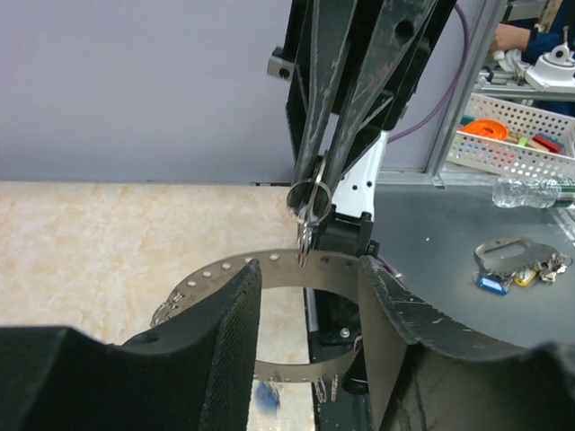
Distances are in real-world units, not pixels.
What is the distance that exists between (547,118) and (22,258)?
110.3 cm

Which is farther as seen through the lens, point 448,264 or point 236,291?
point 448,264

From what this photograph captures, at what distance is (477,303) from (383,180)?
1.028 ft

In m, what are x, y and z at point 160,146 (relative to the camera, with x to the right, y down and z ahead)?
(-0.247, -0.134, 0.773)

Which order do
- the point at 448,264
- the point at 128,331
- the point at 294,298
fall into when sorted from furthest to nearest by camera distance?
1. the point at 448,264
2. the point at 294,298
3. the point at 128,331

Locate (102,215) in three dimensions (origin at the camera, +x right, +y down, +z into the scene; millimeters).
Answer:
(-317, -1, 687)

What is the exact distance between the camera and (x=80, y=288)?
574 mm

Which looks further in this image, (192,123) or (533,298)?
(192,123)

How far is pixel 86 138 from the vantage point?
2.479ft

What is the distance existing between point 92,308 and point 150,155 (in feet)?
1.12

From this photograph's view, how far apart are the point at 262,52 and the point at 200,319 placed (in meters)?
0.64

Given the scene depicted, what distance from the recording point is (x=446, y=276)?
61.6 cm

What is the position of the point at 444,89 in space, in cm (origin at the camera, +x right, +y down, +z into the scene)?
(29.2, -23.5, 70.3)

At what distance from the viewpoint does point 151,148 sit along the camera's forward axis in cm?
77.4

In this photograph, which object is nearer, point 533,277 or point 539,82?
point 533,277

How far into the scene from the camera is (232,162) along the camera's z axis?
802 mm

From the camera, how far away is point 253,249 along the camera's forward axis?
2.113 feet

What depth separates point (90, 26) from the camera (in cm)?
62.5

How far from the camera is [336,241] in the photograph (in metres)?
0.48

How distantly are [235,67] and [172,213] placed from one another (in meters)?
0.28

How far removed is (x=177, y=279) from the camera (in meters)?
0.59

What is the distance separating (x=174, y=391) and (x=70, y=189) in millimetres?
774

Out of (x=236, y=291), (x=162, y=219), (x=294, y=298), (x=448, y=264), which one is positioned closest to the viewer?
(x=236, y=291)
